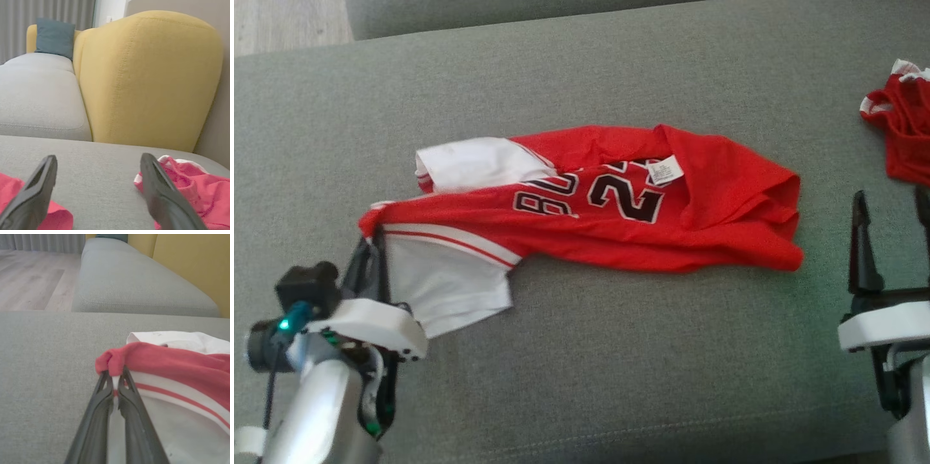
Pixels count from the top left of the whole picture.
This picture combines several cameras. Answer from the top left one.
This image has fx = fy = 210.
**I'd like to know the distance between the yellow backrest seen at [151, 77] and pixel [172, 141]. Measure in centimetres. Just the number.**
19.9

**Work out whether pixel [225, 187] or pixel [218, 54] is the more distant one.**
pixel [218, 54]

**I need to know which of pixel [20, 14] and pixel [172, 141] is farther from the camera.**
pixel [20, 14]

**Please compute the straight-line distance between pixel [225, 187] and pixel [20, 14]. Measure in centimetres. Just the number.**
374.4

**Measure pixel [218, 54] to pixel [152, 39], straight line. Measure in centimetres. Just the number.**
18.0

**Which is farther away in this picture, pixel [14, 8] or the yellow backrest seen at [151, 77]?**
pixel [14, 8]

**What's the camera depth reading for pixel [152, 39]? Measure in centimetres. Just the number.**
53.0

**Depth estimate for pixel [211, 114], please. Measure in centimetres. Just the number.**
63.5

